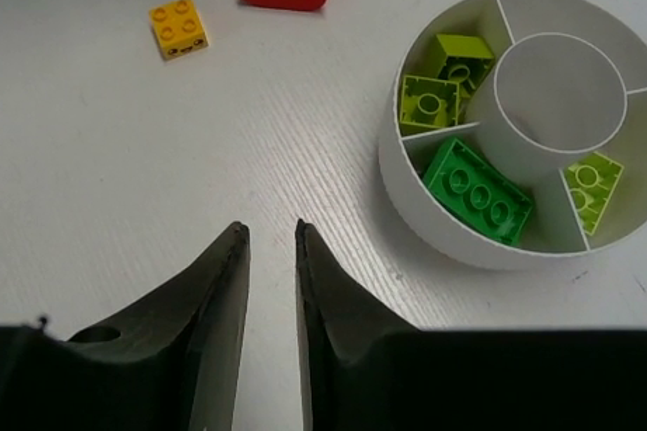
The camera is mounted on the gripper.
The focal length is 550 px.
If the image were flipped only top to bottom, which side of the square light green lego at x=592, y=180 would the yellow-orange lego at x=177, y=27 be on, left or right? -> Left
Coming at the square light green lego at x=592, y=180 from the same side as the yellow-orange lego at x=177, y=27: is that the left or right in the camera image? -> Left
